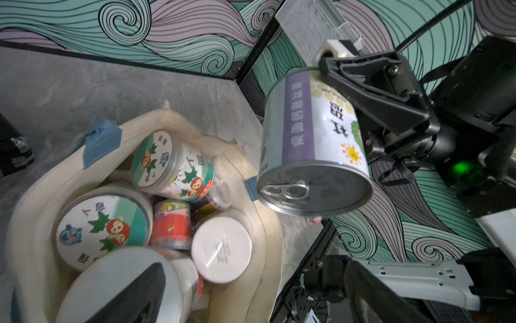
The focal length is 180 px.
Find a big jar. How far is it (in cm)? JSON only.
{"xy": [315, 140], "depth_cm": 10.6}
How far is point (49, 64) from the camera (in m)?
0.392
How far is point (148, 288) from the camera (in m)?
0.079
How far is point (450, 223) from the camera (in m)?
0.552
